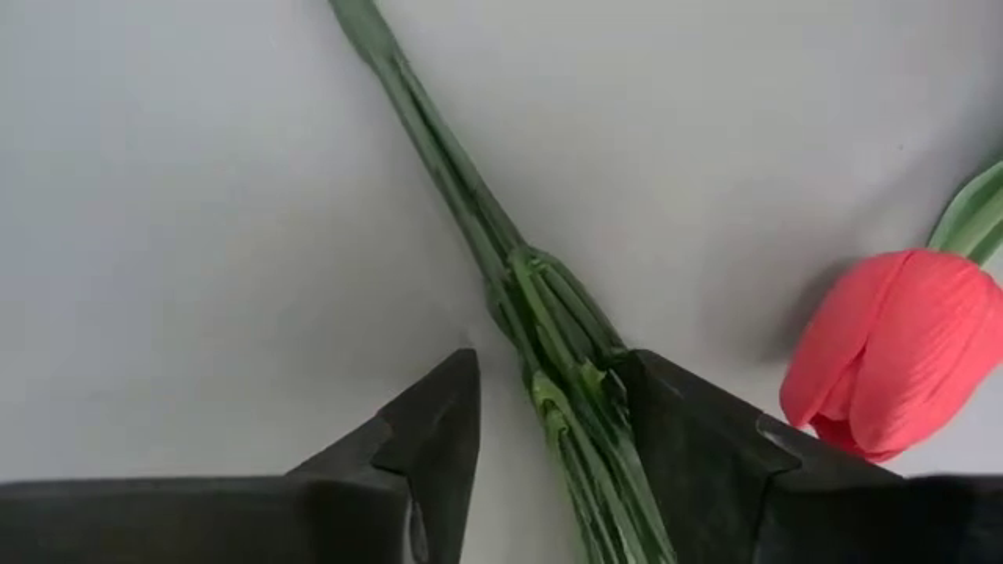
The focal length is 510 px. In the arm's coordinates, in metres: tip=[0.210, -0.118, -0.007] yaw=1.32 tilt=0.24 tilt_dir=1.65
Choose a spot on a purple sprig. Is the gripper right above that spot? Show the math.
Purple sprig: pixel (557, 353)
Spot straight below the gripper: (553, 375)
Offset right in the picture ≈ -0.001 m
Offset up in the picture ≈ 0.007 m
Picture right, in the arm's axes = (cos(yaw), sin(yaw)) = (cos(1.32), sin(1.32)) = (0.248, 0.969)
Picture up, in the arm's axes = (-sin(yaw), cos(yaw)) = (-0.969, 0.248)
Move = offset right × picture right + offset up × picture up = -0.001 × (0.248, 0.969) + 0.007 × (-0.969, 0.248) = (-0.007, 0.001) m
Goal = tip + move = (0.210, -0.118) + (-0.007, 0.001) = (0.203, -0.117) m
Distance to move = √((-0.007)² + 0.001²) = 0.007 m
Lined up (within 0.02 m)? 0.007 < 0.02, so yes
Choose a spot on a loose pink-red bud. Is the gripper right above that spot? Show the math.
Loose pink-red bud: pixel (886, 353)
Spot straight below the gripper: (553, 375)
Offset right in the picture ≈ 0.063 m
Offset up in the picture ≈ 0.008 m
Picture right, in the arm's axes = (cos(yaw), sin(yaw)) = (cos(1.32), sin(1.32)) = (0.248, 0.969)
Picture up, in the arm's axes = (-sin(yaw), cos(yaw)) = (-0.969, 0.248)
Move = offset right × picture right + offset up × picture up = 0.063 × (0.248, 0.969) + 0.008 × (-0.969, 0.248) = (0.008, 0.063) m
Goal = tip + move = (0.210, -0.118) + (0.008, 0.063) = (0.218, -0.055) m
Distance to move = √(0.008² + 0.063²) = 0.064 m
Lined up (within 0.02 m)? 0.064 ≥ 0.02, so no
